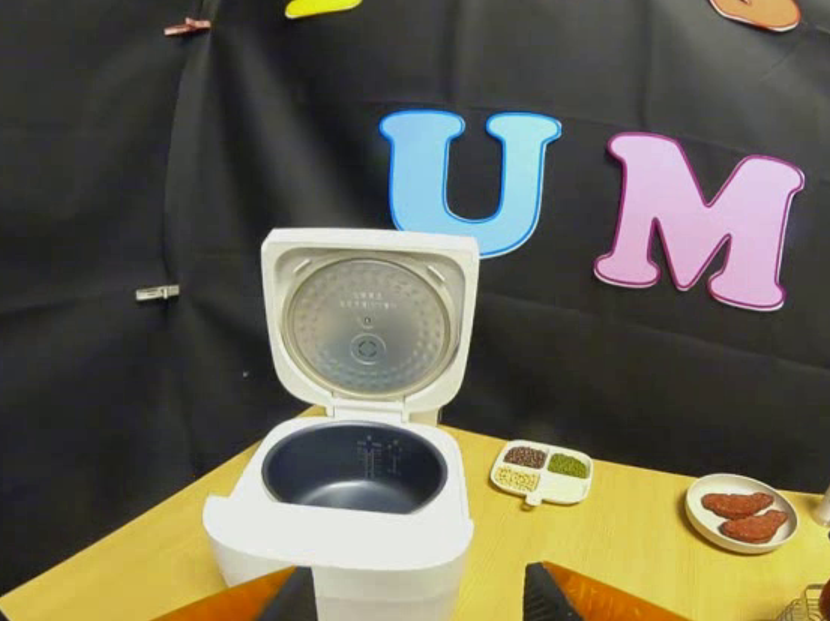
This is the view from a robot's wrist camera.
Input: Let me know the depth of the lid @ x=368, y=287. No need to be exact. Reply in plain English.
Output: The estimated depth of the lid @ x=368, y=287 from the camera is 51 cm.
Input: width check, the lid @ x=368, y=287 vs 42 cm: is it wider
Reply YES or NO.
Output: NO
